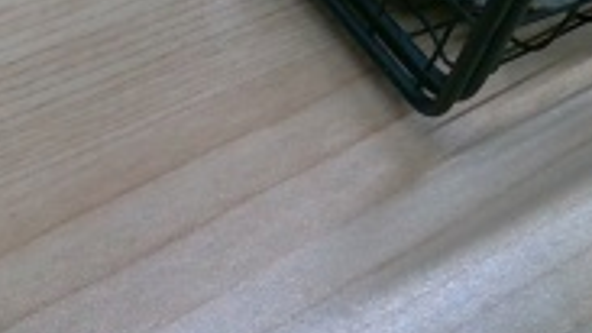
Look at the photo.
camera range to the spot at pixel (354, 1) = 0.127 m
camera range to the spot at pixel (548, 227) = 0.116 m
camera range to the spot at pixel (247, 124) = 0.120 m
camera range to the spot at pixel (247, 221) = 0.110 m
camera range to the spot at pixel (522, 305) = 0.108 m
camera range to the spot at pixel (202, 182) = 0.112 m
